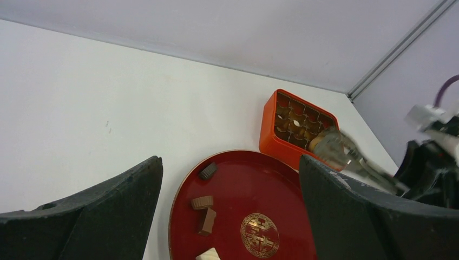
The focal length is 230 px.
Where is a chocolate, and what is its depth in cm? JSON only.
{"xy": [204, 232], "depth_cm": 32.9}
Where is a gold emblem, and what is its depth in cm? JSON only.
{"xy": [258, 229], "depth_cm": 37.9}
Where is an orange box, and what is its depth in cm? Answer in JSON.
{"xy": [295, 119], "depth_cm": 57.9}
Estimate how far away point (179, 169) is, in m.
0.397
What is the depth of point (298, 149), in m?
0.472
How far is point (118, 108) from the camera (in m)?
0.426
